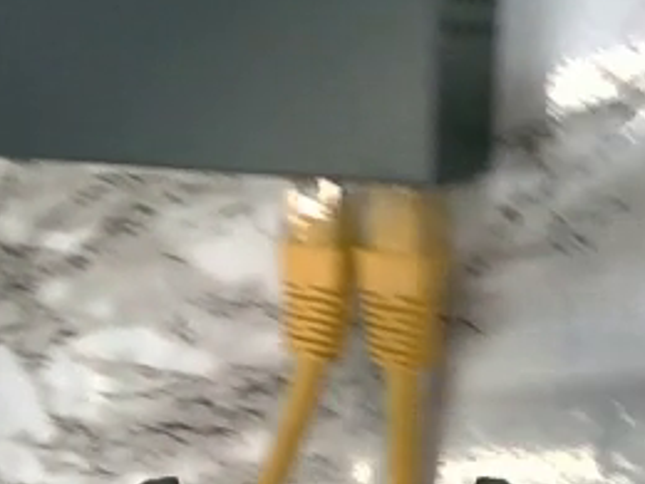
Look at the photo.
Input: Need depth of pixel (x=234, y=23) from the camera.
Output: It's 0.167 metres away.
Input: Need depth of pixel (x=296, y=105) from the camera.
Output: It's 0.163 metres away.
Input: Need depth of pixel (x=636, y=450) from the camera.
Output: It's 0.165 metres away.
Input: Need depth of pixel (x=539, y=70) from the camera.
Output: It's 0.167 metres away.
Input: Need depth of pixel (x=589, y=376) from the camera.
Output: It's 0.169 metres away.
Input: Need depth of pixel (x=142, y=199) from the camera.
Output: It's 0.219 metres away.
